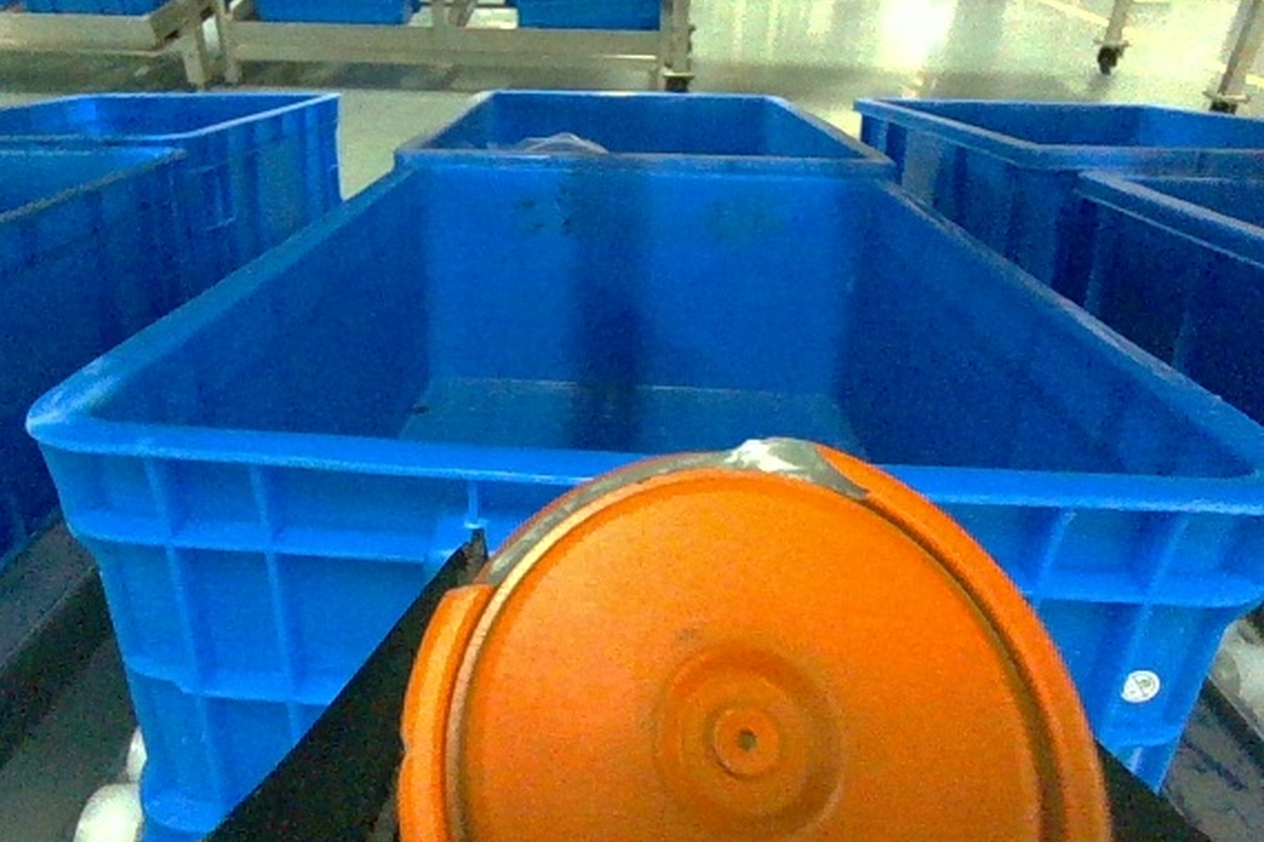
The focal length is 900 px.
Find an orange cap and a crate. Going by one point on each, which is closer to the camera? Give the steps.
Orange cap: pixel (743, 667), depth ≈ 6.1 cm
Crate: pixel (1000, 167), depth ≈ 67.5 cm
Depths: 6.1 < 67.5
Closer to the camera: orange cap
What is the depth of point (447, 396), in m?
0.625
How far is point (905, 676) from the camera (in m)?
0.066
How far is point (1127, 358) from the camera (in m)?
0.283
